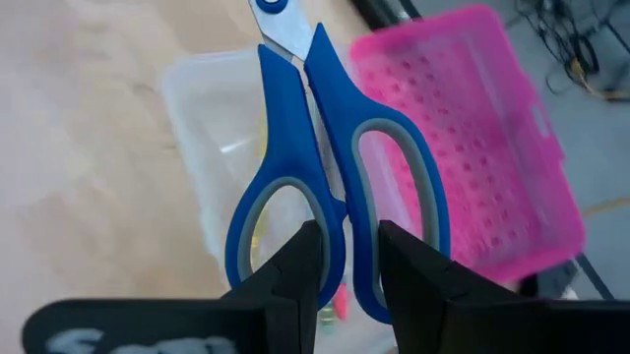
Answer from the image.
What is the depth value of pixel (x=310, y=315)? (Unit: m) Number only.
0.074
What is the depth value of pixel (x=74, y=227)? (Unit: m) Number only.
0.185
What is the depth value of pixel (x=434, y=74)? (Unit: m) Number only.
0.270
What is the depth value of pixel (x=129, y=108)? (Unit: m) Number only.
0.209
